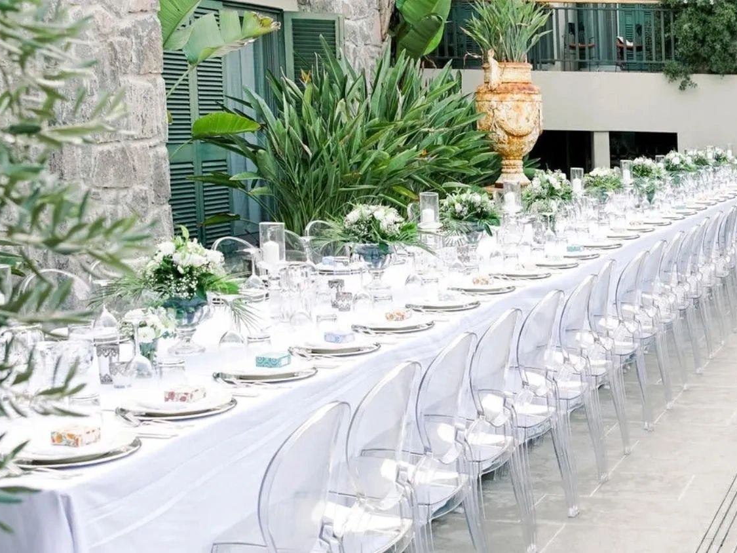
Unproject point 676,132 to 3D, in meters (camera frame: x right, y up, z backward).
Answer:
(4.03, 1.89, -15.95)

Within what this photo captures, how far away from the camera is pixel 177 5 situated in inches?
328

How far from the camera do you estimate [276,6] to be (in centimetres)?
1129

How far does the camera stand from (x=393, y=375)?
323cm

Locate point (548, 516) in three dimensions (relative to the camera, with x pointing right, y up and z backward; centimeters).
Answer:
(71, -94, -479)

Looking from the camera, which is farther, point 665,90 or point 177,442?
point 665,90

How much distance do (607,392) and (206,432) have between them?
4.39 meters

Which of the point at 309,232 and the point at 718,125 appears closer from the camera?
the point at 309,232

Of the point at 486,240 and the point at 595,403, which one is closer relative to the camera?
the point at 595,403

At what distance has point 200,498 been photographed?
118 inches

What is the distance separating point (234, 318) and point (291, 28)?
7620 millimetres

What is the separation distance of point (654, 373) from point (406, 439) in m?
4.07

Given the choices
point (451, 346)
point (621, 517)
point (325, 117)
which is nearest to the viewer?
point (451, 346)

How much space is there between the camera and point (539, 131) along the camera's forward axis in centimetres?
1233

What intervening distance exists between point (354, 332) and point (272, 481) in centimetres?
145

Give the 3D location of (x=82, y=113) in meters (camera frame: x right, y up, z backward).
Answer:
(-1.58, 0.90, -6.87)

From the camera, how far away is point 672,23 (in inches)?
616

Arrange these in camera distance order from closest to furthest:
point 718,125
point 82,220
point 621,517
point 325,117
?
point 82,220
point 621,517
point 325,117
point 718,125

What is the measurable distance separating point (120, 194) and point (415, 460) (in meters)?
4.03

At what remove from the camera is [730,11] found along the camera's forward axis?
1523 centimetres

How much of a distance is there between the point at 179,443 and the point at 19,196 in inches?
75.8

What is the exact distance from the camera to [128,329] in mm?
3706

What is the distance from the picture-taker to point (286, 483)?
111 inches
